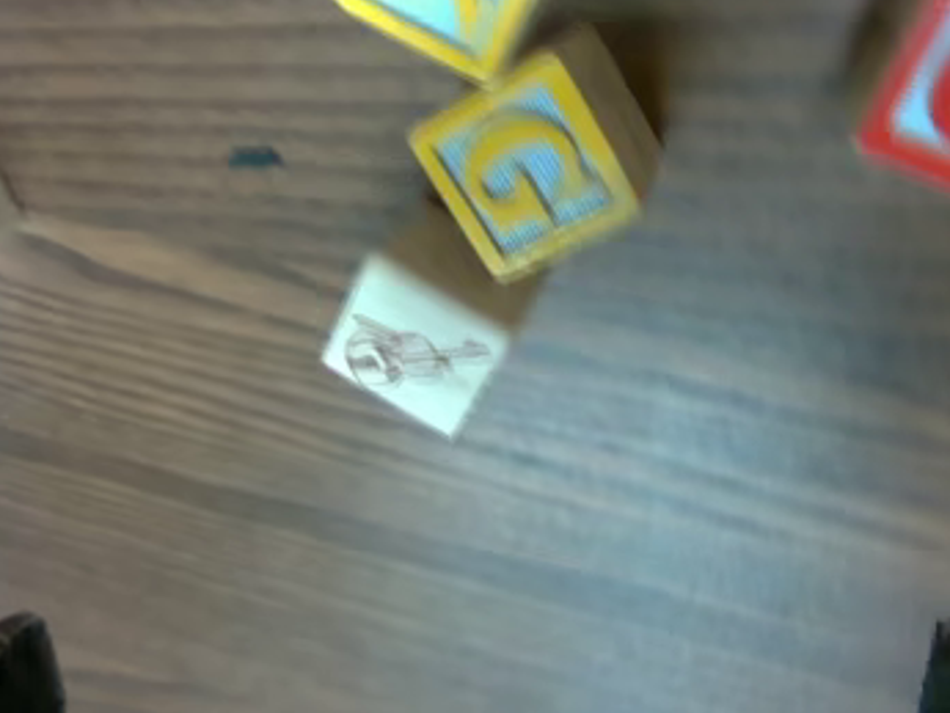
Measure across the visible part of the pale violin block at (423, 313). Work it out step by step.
Real span ≈ 3.1 cm
Edge pixels: (359, 273), (501, 362)
Apparent span = √((501 − 359)² + (362 − 273)²) = 168 px
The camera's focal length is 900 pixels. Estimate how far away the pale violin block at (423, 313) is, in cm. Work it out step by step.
Depth = focal length × real span ÷ apparent span = 900 × 3.1 ÷ 168 = 16.6 cm
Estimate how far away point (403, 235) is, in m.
0.170
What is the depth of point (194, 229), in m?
0.208
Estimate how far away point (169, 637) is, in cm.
28.8
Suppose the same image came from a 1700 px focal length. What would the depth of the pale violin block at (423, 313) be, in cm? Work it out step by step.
Depth = focal length × real span ÷ apparent span = 1700 × 3.1 ÷ 168 = 31.4 cm
